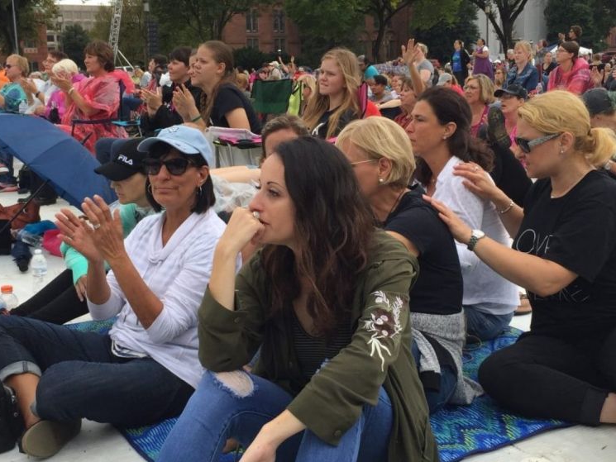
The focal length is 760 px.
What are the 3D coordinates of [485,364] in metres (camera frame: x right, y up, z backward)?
(0.80, -0.60, -3.44)

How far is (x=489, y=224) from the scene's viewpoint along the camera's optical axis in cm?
391

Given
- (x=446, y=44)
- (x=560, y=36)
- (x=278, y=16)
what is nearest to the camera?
(x=560, y=36)

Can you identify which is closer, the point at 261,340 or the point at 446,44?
the point at 261,340

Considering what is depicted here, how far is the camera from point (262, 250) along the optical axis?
2.49 m

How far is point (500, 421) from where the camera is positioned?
3.33m

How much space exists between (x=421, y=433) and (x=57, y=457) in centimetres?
166

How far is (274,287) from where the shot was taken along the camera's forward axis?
7.98 ft

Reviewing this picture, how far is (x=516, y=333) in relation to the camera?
14.6 feet

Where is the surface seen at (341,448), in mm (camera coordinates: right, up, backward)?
(90, -595, -2087)

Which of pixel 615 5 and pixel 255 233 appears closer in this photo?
pixel 255 233

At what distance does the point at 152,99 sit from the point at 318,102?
5.96 feet

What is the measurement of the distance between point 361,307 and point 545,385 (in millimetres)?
1354

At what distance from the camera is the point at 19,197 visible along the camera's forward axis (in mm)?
9306

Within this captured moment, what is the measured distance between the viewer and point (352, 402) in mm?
2099

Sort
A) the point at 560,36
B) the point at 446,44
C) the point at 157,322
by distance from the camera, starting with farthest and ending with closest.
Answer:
the point at 446,44 → the point at 560,36 → the point at 157,322

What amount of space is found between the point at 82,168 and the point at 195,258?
3.15 meters

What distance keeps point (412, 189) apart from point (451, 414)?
1016 mm

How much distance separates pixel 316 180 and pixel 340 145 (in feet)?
3.11

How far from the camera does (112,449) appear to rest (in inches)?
126

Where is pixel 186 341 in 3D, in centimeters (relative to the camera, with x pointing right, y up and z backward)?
(-50, -45, -311)

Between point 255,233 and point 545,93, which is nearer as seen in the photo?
point 255,233

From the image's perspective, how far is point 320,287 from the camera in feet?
7.60
